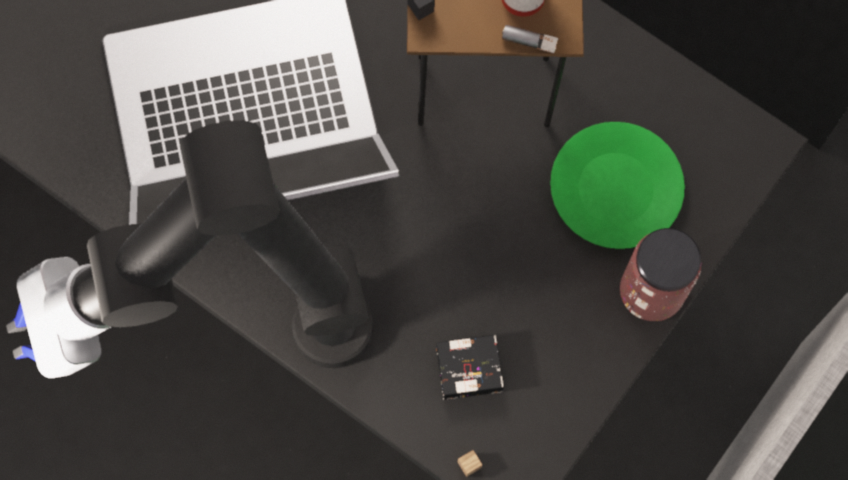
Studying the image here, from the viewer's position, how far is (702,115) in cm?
239.5

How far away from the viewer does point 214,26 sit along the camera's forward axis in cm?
240.6

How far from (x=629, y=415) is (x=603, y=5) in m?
0.852

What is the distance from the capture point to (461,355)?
225.9 cm

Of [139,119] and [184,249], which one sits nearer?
[184,249]

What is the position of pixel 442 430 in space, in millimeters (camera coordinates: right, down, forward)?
(23, 242, 2260)

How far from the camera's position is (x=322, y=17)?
7.918 feet

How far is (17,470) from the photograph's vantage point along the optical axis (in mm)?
2967

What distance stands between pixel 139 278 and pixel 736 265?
155.5 centimetres

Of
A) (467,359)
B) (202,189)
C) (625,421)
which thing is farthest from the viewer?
(625,421)

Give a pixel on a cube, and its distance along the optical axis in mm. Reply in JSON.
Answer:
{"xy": [469, 463], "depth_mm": 2226}

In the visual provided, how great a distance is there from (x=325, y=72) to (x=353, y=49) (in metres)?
0.051

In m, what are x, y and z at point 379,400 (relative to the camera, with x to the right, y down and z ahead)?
(-0.057, 0.205, 2.269)

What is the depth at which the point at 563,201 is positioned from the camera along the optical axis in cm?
233.9

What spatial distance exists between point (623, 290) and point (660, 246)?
0.403 feet

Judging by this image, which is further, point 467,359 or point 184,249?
point 467,359

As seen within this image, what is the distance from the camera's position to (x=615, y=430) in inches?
118.44

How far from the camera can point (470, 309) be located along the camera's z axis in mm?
2308

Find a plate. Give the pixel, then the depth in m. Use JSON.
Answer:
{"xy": [616, 184], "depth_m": 2.359}
